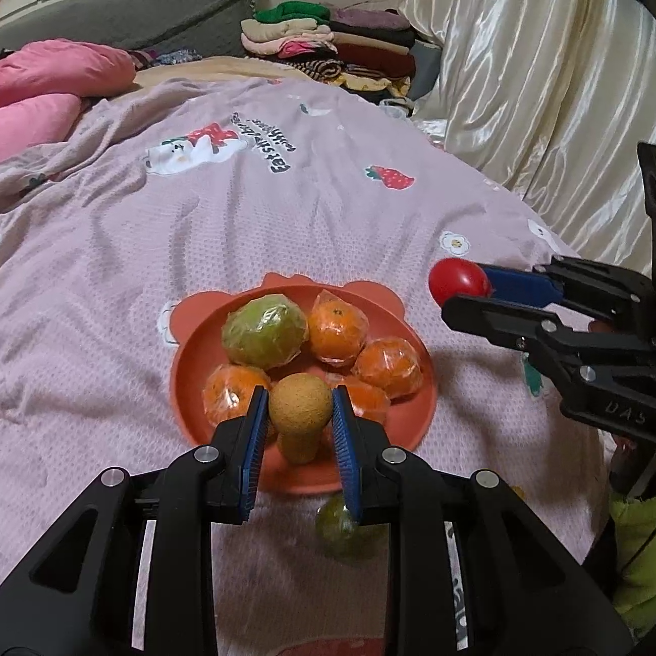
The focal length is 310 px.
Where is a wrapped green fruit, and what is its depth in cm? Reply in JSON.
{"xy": [264, 330], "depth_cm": 16.7}
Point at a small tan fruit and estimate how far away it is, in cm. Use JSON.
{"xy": [298, 446], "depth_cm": 13.6}
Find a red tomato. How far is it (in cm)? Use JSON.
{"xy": [457, 278], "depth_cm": 12.8}
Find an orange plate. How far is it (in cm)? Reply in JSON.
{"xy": [191, 374], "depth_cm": 16.7}
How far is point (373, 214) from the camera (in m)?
0.29
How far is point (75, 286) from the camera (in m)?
0.18
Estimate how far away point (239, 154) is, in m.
0.34
